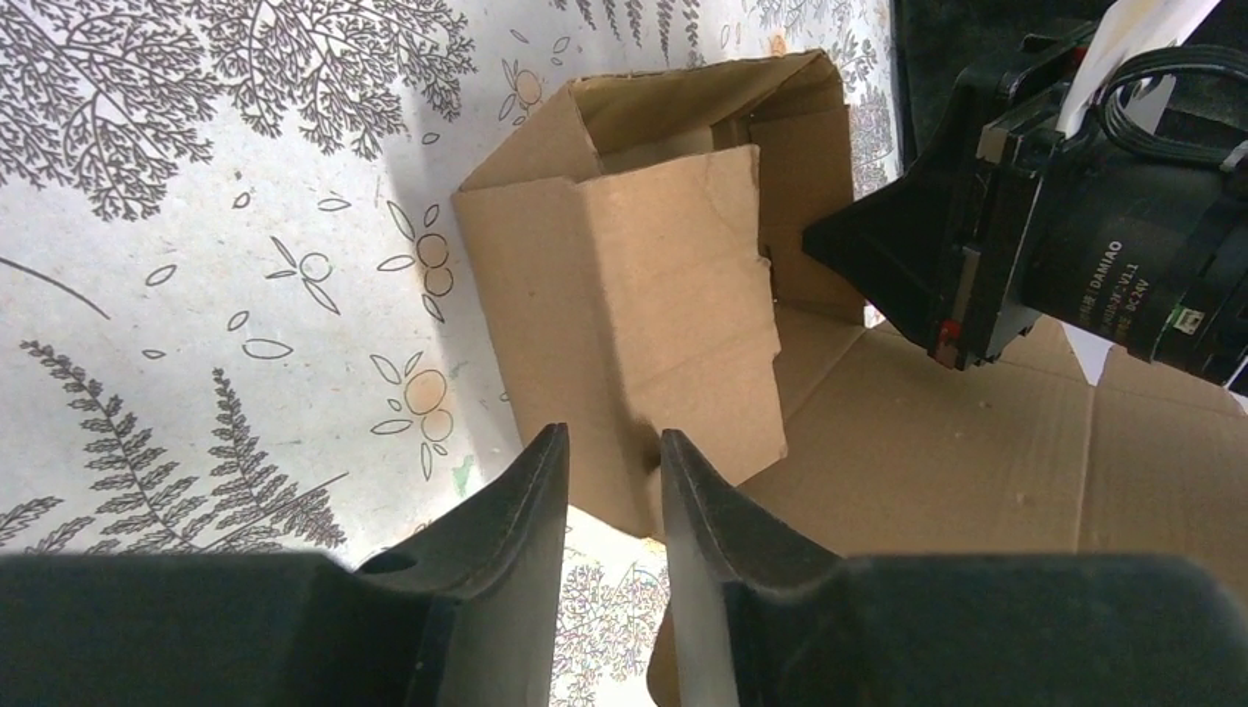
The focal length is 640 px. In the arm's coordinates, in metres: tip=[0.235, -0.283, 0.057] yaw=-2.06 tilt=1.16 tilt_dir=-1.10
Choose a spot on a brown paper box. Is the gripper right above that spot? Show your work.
Brown paper box: at (998, 457)
Spot straight below the gripper: (614, 439)
Offset right in the image ~ 0.118 m
Offset up in the image ~ -0.014 m
Image right, in the arm's axes = (cos(yaw), sin(yaw)) = (cos(-2.06), sin(-2.06)) = (-0.470, -0.883)
Image up, in the arm's axes = (-sin(yaw), cos(yaw)) = (0.883, -0.470)
Move = offset right * image right + offset up * image up = 0.118 * (-0.470, -0.883) + (-0.014) * (0.883, -0.470) = (-0.068, -0.098) m
New position = tip + move = (0.235, -0.283) + (-0.068, -0.098) = (0.167, -0.381) m
Length of the move = sqrt((-0.068)**2 + (-0.098)**2) = 0.119 m
Lined up (within 0.02 m)? 0.119 >= 0.02, so no
